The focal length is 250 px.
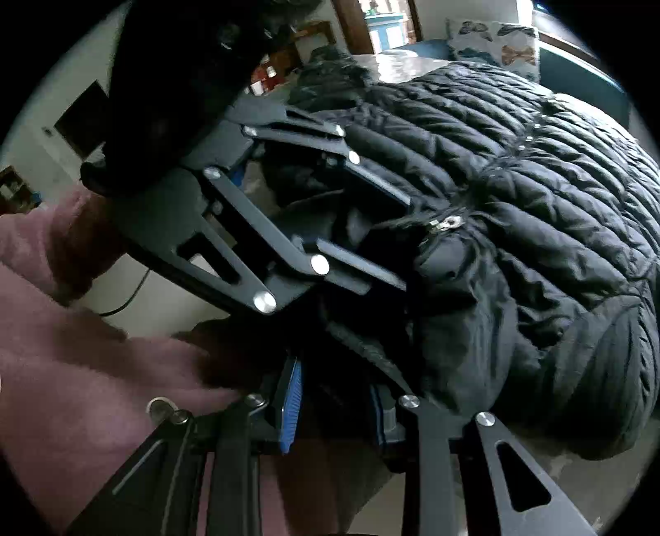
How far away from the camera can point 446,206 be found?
0.179 metres

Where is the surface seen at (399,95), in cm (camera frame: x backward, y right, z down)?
(-25.8, 8.9, -24.9)

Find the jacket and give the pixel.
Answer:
(516, 198)

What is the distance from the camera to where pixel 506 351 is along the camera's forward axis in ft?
0.332

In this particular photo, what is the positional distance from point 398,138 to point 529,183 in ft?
0.457

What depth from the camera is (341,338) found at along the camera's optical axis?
0.106m

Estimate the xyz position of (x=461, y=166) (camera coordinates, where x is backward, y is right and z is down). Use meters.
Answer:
(-0.183, 0.113, -0.102)

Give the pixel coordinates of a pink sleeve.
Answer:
[83, 371]

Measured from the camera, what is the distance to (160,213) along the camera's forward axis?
0.206ft

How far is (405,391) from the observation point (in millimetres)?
82

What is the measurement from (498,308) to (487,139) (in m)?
0.185

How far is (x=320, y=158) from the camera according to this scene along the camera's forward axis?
11.6 cm

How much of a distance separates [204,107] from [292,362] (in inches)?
3.72

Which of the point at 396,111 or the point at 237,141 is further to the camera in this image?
the point at 396,111

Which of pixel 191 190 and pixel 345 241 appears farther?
pixel 345 241

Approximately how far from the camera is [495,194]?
0.511 feet

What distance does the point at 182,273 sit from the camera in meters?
0.066

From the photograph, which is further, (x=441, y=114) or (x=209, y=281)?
(x=441, y=114)

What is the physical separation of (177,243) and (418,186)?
0.190 m
